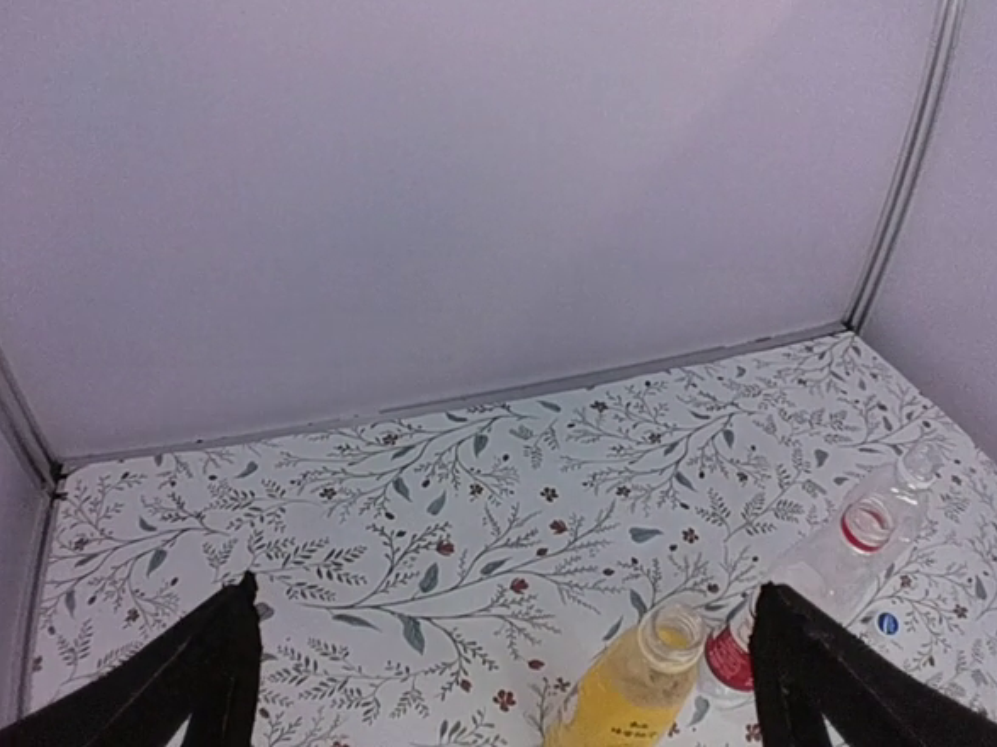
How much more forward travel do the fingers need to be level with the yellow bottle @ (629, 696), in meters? 0.073
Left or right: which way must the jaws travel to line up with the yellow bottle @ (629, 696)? right
